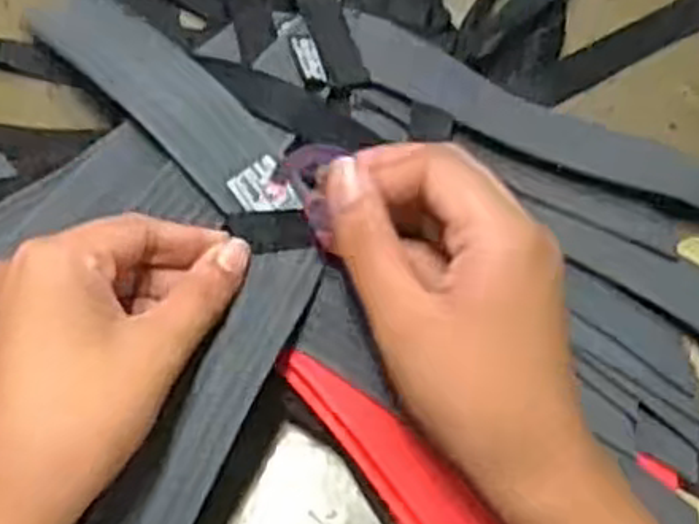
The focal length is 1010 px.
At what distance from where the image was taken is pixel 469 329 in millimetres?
310

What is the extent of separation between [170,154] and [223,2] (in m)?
0.084

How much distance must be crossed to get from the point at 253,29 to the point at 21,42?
121 mm

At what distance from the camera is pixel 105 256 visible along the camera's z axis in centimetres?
32.0

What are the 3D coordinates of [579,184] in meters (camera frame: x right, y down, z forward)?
(0.094, -0.031, 0.418)

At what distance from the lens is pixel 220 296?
0.341m

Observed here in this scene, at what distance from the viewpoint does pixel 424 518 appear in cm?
35.8

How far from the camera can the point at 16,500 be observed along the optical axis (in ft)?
0.936

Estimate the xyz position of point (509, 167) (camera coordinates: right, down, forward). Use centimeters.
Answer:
(6.4, -3.8, 41.0)

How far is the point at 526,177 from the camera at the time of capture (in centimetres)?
41.1

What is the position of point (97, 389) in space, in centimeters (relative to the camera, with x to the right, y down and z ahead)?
(-7.5, 3.8, 29.8)

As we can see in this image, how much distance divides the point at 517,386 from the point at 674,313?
4.92 inches

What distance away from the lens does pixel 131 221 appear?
1.099 feet

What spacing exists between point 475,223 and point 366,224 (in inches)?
1.42

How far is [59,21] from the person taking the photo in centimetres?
44.2

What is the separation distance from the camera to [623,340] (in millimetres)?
398
